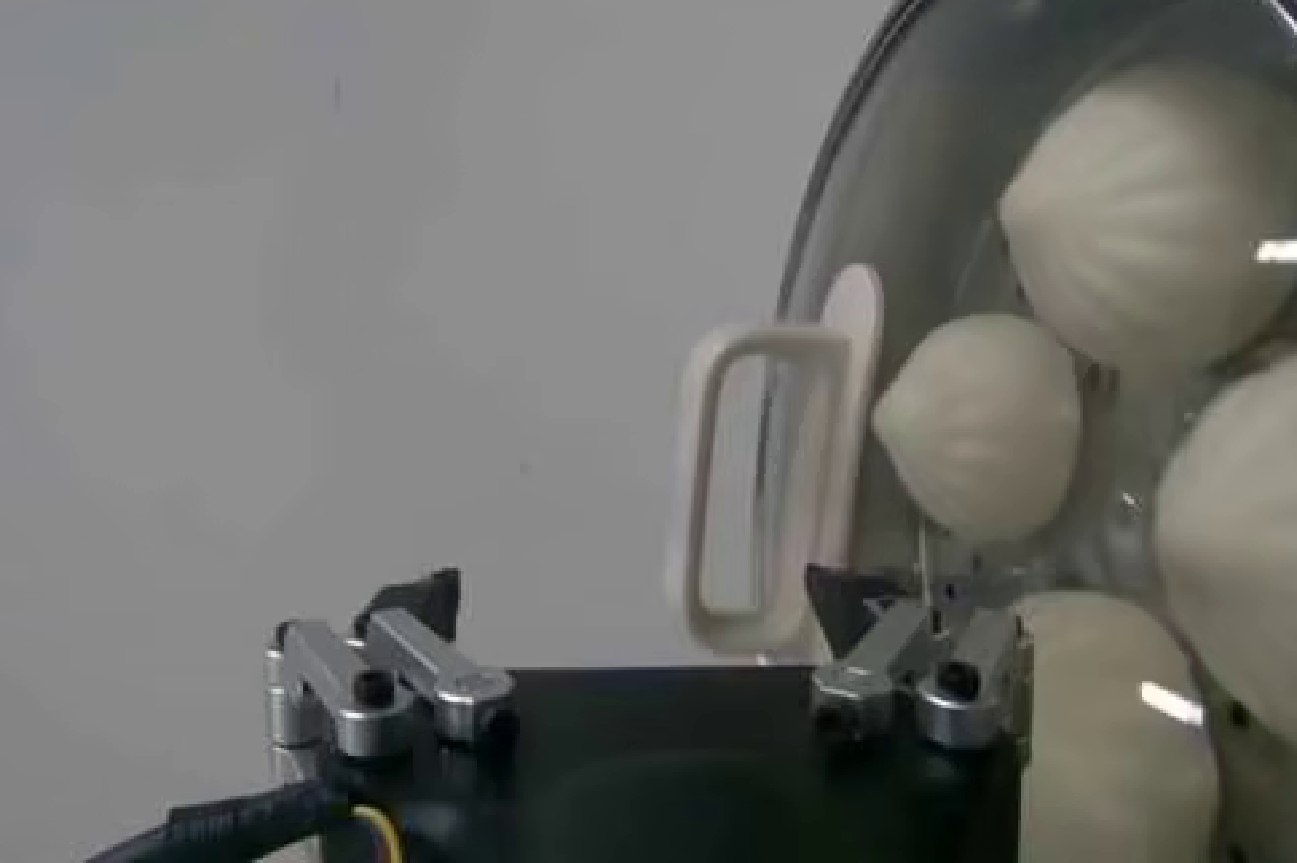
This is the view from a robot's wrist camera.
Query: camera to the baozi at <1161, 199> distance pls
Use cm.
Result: 20.2cm
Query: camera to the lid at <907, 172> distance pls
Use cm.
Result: 30.0cm
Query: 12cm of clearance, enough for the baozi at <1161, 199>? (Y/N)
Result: Y
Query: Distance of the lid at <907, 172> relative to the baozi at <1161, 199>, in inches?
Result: 4.1in
